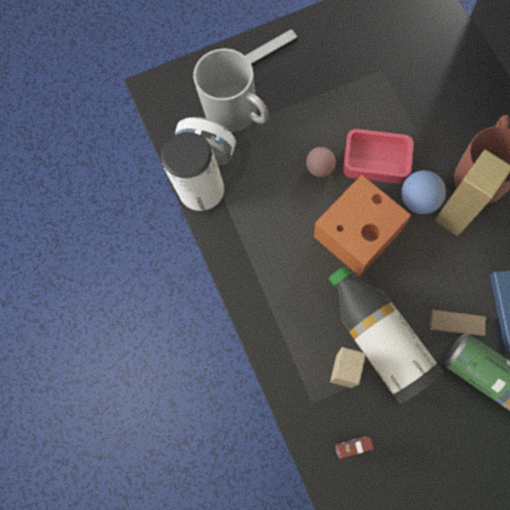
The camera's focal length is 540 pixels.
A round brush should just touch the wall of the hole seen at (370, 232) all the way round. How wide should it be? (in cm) 2.5
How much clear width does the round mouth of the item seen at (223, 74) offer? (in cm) 7.8
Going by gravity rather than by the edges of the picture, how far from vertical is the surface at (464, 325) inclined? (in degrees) 90
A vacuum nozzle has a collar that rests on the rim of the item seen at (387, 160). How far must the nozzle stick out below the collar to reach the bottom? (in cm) 2.0
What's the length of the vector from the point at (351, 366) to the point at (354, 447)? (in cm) 10.2
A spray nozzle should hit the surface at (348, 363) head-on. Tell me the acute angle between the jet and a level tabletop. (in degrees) 90
